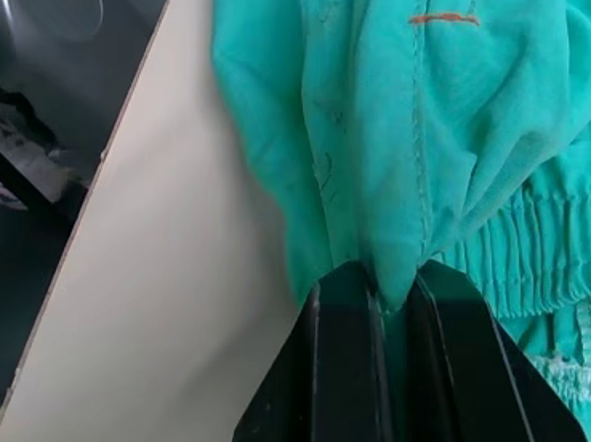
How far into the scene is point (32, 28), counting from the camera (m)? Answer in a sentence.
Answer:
Measured from the camera, point (32, 28) is 0.338 metres away.
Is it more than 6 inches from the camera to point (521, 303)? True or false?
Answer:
false
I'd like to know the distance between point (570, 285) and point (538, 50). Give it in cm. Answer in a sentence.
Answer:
Measured in 3D, the distance from point (570, 285) to point (538, 50) is 4.3 centimetres.
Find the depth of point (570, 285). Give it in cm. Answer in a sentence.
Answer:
The estimated depth of point (570, 285) from the camera is 11.1 centimetres.
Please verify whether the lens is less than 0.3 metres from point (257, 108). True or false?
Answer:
true
